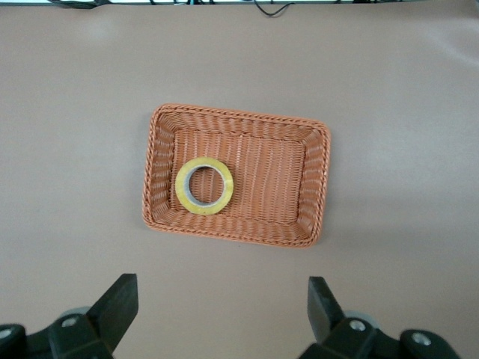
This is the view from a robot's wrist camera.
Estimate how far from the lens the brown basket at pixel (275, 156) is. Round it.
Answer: approximately 61cm
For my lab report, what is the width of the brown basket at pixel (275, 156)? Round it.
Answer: approximately 24cm
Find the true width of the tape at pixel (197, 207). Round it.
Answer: approximately 11cm
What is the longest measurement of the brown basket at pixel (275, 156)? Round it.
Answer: approximately 35cm
